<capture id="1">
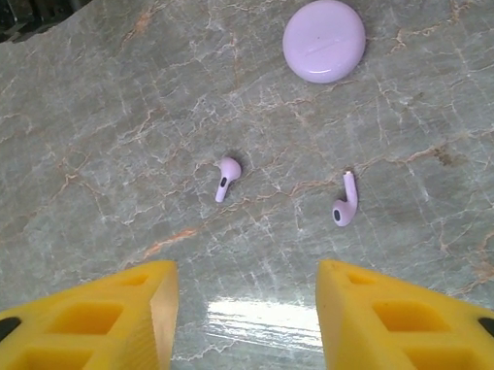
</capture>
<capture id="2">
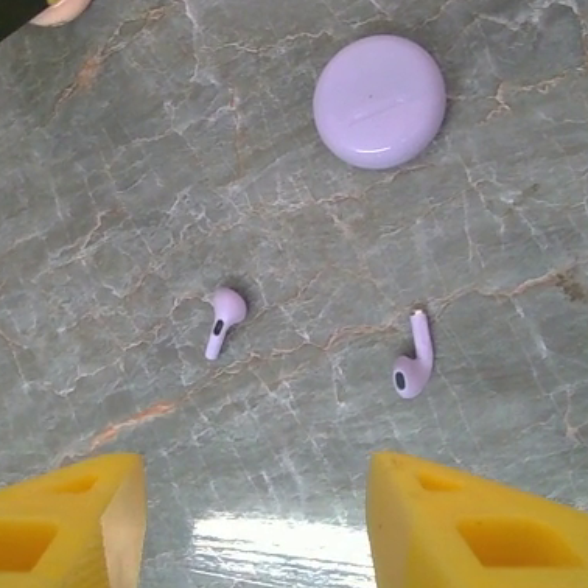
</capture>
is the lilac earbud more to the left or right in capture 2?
right
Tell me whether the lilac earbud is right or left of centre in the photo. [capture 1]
right
